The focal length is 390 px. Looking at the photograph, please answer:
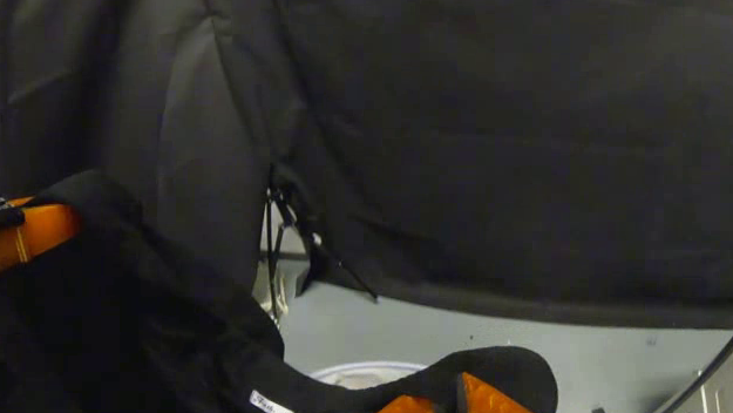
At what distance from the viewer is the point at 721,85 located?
50.7 centimetres

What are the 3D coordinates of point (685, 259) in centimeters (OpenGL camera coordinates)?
(89.9, -18.4, -77.9)

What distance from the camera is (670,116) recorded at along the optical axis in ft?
2.029

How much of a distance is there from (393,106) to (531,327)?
2.868 ft

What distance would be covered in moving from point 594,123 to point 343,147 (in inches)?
25.98

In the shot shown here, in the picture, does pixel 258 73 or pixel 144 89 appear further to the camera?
pixel 258 73

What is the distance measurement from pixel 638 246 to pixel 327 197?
3.106 feet

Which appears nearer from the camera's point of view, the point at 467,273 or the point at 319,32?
the point at 319,32

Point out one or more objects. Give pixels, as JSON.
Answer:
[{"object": "black garment", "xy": [157, 323]}]

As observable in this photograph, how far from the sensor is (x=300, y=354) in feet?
3.791

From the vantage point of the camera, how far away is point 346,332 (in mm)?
1201

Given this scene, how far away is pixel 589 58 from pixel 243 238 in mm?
1123

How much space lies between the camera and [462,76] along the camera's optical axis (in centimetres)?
79.0

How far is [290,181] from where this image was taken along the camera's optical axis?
1.170 m

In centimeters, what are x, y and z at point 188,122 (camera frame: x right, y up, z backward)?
(-48.3, 24.3, -89.7)

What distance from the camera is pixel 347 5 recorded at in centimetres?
78.9

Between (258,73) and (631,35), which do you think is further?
(258,73)

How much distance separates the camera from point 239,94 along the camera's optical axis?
102.0 cm
